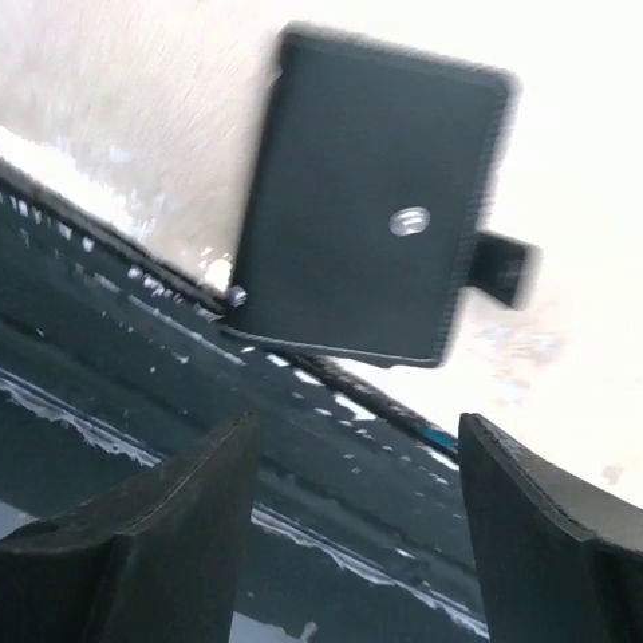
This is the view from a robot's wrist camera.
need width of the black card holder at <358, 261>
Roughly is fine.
8 cm.

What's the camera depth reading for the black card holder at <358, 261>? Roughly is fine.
20 cm.

